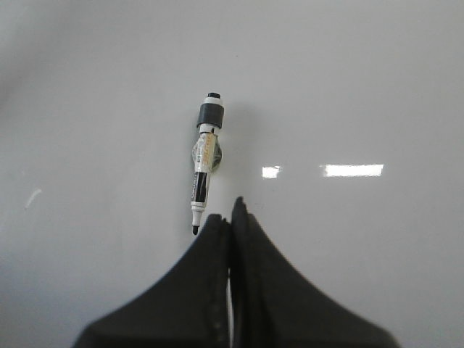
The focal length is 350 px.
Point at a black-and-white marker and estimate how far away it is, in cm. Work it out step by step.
Position in the image: (204, 163)
Edge pixels: (204, 207), (210, 93)
Apparent span = √((210 - 204)² + (207 - 93)²) = 114 px
True span ≈ 11.3 cm
Distance = focal length · true span / apparent span = 350 · 11.3 / 114 = 34.7 cm
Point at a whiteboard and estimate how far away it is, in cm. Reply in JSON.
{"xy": [362, 87], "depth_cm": 37.9}
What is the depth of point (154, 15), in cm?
39.4
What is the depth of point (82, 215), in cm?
36.1
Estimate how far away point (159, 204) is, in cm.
36.2
